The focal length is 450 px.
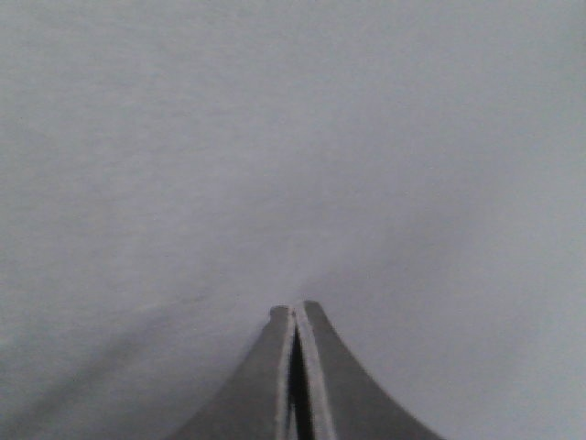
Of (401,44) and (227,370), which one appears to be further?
(401,44)

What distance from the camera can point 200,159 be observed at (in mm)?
125

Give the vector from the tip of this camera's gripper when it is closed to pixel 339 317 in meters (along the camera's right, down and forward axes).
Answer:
(0.013, 0.003, 0.028)

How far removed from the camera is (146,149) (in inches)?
4.67

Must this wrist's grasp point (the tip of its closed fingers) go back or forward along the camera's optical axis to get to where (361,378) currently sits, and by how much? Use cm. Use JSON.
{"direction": "back", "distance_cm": 3.8}

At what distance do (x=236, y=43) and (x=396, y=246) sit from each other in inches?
3.43

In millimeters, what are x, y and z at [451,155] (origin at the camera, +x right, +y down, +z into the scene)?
(63, -22, 183)

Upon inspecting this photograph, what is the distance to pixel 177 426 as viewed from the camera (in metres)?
0.12

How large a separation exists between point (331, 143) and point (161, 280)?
71 millimetres

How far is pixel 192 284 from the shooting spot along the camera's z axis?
121mm

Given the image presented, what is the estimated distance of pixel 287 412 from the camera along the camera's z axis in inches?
2.83

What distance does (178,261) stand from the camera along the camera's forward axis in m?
0.12

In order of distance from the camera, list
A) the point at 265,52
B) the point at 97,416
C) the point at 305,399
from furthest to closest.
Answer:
the point at 265,52 → the point at 97,416 → the point at 305,399

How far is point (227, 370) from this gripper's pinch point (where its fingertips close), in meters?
0.02

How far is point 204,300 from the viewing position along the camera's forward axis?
0.401ft

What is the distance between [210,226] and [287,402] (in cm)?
6.1

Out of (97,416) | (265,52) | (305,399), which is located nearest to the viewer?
(305,399)

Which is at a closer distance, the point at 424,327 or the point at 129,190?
the point at 129,190

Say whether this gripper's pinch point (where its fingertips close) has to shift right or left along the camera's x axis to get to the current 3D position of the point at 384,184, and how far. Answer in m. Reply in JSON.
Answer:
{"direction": "right", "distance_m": 0.031}

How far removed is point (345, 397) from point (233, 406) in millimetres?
18

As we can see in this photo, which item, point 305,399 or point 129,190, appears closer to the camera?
point 305,399

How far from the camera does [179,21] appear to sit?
12.7 cm

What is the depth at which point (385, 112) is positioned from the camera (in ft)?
0.54

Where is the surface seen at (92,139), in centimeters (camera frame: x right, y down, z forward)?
(-5.1, -1.8, 11.2)

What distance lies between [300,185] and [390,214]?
39 mm

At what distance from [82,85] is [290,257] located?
73 millimetres

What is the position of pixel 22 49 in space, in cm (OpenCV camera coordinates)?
(-6.5, -3.8, 10.7)
